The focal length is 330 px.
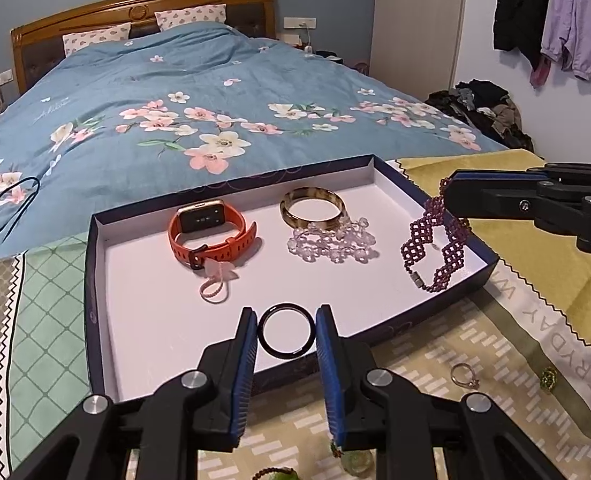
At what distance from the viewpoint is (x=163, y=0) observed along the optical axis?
1519 millimetres

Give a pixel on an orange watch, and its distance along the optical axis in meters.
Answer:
[210,233], 0.283 meters

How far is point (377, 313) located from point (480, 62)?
194.5 centimetres

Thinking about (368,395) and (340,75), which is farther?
(340,75)

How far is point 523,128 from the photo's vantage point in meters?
1.376

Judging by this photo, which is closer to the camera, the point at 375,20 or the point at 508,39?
the point at 508,39

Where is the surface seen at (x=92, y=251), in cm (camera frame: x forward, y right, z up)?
(22.5, -16.0, -1.0)

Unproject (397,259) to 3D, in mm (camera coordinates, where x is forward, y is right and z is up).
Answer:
(270, 86, -17)

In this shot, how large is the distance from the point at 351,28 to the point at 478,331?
264.8 cm

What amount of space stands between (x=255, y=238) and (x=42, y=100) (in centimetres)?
130.6

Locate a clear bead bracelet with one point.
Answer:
(331,240)

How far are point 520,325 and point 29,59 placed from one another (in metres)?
2.480

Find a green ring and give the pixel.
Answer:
[547,378]

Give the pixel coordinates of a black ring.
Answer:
(285, 332)

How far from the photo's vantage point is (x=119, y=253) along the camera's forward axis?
0.257m

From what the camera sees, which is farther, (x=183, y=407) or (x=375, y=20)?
(x=375, y=20)

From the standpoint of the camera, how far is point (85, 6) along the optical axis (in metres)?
1.338

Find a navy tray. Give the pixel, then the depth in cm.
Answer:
(97, 273), 22.2 cm

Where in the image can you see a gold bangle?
(312,207)

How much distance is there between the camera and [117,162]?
1.539 ft

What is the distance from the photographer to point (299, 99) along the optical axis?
91.1 cm

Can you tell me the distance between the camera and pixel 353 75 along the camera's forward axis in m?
1.136

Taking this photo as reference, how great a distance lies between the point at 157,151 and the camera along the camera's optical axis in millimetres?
500
